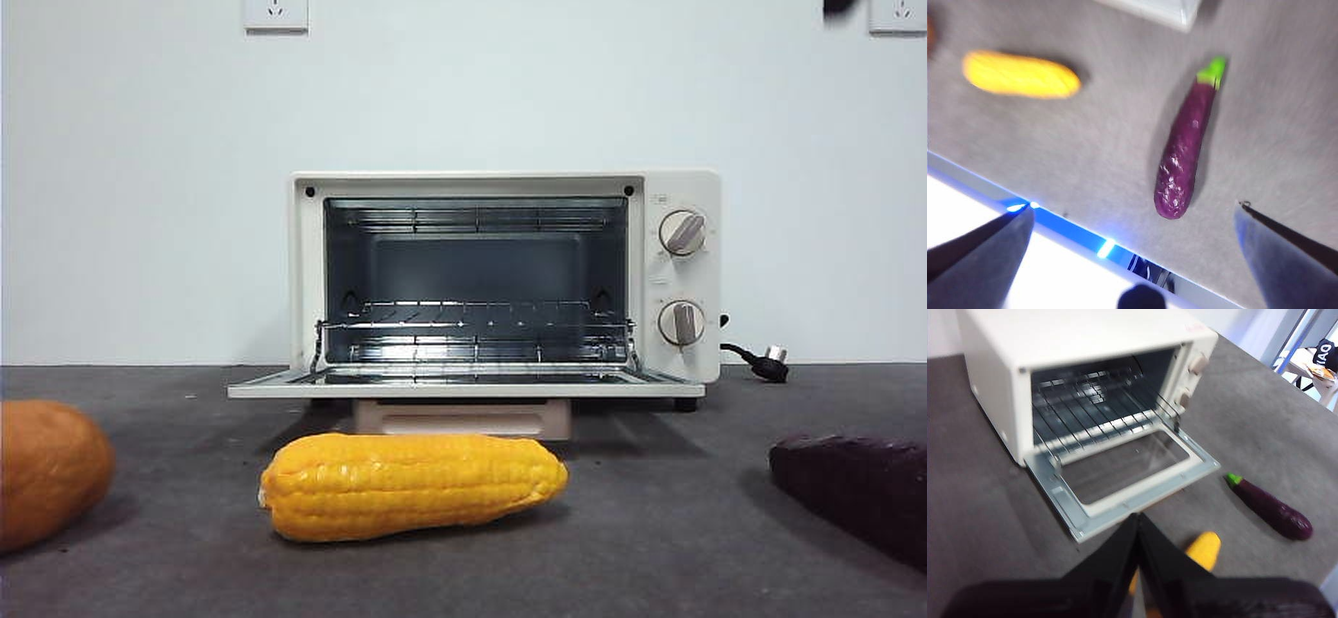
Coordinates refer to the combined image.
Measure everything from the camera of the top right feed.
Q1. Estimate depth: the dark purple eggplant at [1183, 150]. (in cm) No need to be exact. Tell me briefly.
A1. Around 29 centimeters.

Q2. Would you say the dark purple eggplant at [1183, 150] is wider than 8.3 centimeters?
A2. nope

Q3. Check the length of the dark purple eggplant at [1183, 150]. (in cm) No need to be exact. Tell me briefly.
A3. Roughly 16 centimeters at its longest.

